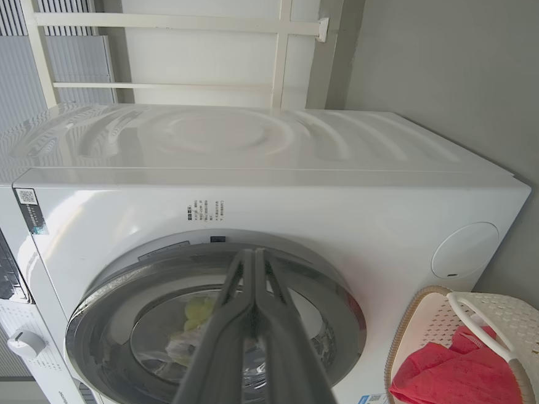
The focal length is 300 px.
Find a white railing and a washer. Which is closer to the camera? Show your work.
White railing: at (282, 27), depth ≈ 92.1 cm
Washer: at (104, 207), depth ≈ 34.7 cm
Comparison: 34.7 < 92.1
Closer: washer
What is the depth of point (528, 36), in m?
0.385
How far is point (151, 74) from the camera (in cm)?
100.4
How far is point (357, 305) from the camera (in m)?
0.410
